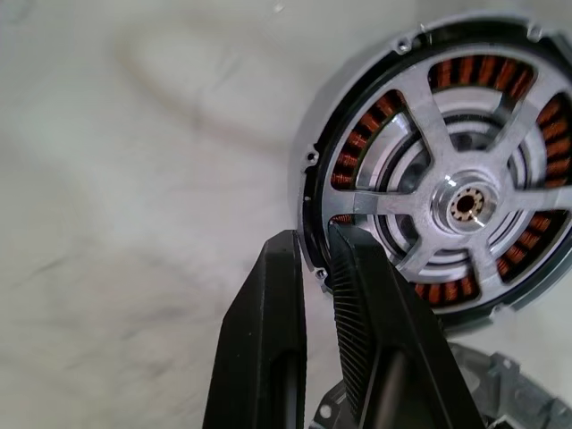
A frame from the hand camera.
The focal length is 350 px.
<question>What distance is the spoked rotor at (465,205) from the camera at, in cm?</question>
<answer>11.5 centimetres</answer>
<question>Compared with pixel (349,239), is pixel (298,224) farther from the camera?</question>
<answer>yes</answer>
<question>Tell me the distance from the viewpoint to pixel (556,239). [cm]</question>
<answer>12.5 centimetres</answer>
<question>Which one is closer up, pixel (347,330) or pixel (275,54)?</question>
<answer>pixel (347,330)</answer>
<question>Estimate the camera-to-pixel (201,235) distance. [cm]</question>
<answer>12.4 centimetres</answer>
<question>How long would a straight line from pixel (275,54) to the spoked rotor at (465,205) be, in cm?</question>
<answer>7.9 centimetres</answer>
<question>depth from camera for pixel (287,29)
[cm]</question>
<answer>11.4 centimetres</answer>
